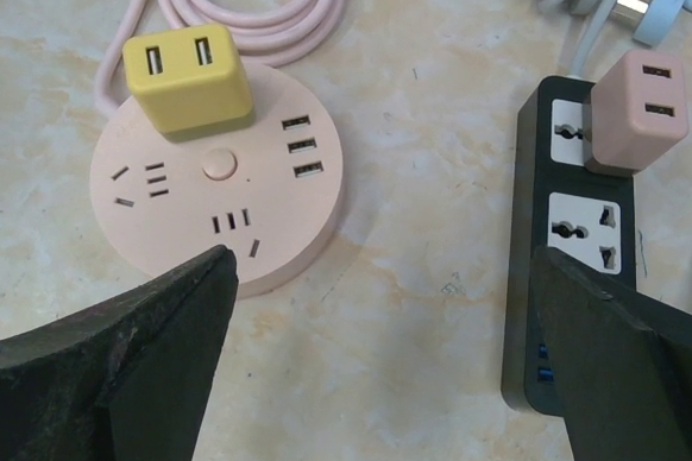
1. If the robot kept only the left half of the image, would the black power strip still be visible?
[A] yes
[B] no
B
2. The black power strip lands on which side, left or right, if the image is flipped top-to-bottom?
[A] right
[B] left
A
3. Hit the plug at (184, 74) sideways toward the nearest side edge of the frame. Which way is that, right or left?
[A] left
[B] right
A
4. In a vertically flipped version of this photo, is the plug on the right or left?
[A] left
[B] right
A
